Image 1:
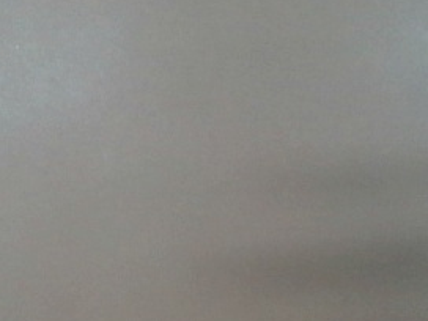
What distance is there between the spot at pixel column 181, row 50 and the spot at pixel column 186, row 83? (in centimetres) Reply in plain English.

I get 3.2 centimetres.

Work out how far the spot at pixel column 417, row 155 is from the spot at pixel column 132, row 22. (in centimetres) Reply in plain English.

I'd say 30.8 centimetres.

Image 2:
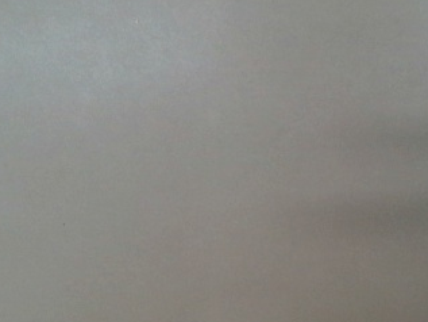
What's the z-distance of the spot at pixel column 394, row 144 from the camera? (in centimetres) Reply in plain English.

The camera is 59.4 centimetres from the spot at pixel column 394, row 144.

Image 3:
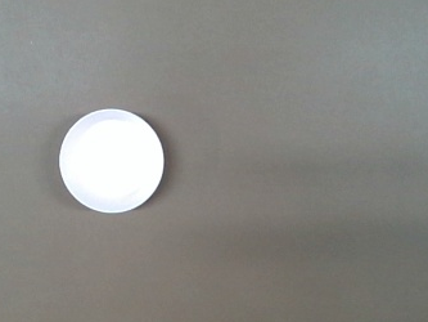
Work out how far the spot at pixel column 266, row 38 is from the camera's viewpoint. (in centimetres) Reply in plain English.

Looks like 61.4 centimetres.

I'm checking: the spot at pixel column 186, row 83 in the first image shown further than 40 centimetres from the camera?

Yes.

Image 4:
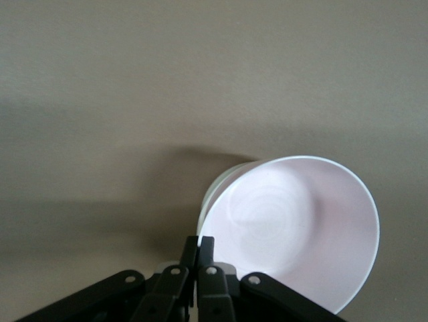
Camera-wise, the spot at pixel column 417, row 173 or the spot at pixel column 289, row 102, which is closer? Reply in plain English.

The closer one is the spot at pixel column 289, row 102.

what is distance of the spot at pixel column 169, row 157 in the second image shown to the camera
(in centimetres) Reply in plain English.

About 62.3 centimetres from the camera.

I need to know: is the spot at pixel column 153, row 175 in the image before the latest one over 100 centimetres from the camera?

No.

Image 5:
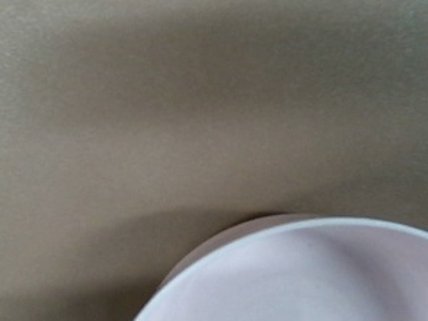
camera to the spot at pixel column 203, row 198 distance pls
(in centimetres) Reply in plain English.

17.8 centimetres, roughly.

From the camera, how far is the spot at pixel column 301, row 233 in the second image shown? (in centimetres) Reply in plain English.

About 61.9 centimetres from the camera.

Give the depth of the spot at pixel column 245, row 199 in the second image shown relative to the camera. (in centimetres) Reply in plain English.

It's about 62.1 centimetres away.

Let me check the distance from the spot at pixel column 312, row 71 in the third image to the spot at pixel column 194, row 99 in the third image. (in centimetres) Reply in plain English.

That's roughly 14.6 centimetres.

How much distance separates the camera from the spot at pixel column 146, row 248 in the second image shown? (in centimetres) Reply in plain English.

Its depth is about 64.1 centimetres.

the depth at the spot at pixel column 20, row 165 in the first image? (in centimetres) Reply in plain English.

Estimated at 60.0 centimetres.

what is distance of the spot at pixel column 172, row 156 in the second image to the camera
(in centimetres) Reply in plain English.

Its depth is about 62.3 centimetres.

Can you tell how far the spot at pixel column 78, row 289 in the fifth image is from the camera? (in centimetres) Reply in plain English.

Approximately 17.8 centimetres.

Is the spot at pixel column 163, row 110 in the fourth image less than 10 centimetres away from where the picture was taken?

No.

